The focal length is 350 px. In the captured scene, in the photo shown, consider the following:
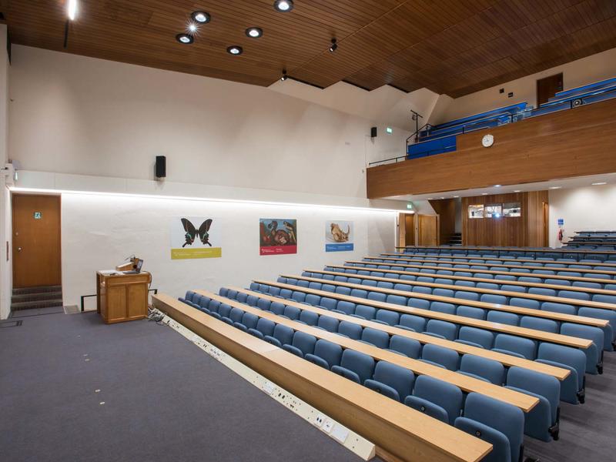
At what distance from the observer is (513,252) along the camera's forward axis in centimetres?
1039

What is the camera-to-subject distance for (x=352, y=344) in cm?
353

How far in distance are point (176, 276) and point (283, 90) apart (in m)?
5.94

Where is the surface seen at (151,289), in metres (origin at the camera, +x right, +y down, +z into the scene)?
(-3.59, 1.33, 8.12)

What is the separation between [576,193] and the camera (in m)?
13.8

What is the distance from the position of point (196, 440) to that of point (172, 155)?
285 inches

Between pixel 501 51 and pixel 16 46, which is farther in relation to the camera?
pixel 501 51

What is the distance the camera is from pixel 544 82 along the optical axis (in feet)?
40.7

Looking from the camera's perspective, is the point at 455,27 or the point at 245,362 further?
the point at 455,27

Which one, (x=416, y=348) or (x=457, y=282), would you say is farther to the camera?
(x=457, y=282)

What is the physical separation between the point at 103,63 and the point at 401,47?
21.8 ft

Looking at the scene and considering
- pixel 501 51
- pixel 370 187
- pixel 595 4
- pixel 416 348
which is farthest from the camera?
pixel 370 187

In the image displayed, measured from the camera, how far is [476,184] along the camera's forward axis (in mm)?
9828

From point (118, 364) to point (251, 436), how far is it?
2155mm

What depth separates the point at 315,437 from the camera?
2.32 meters

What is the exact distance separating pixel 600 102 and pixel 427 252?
6.24m

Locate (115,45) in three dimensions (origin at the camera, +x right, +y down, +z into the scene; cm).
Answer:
(-384, -370, 706)

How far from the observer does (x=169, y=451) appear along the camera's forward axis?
2230 millimetres

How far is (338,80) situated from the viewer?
10055 mm

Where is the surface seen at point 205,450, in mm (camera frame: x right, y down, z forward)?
(-646, 1382, 2230)

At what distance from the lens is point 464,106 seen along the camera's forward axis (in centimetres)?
1439

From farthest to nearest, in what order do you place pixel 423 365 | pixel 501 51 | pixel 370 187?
pixel 370 187 > pixel 501 51 > pixel 423 365

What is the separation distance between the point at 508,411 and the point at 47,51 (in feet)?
30.5
